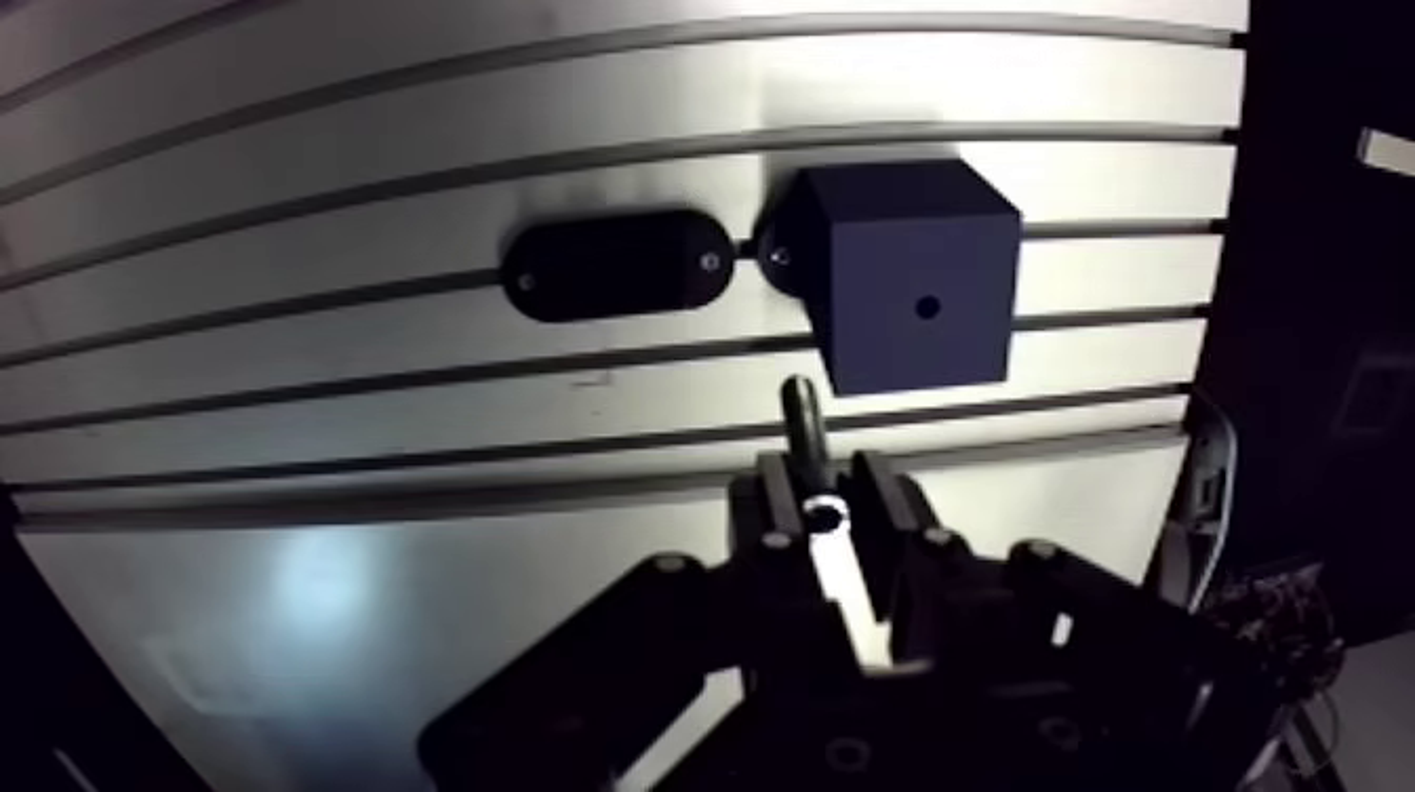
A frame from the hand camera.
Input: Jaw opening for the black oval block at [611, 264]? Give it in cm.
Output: Approx. 4.5 cm.
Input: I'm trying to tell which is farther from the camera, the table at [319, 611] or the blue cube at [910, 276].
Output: The table.
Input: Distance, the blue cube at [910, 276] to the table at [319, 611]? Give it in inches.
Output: Approx. 16.2 in.
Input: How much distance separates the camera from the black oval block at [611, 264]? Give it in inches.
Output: Approx. 13.6 in.
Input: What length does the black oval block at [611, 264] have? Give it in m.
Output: Approx. 0.106 m.
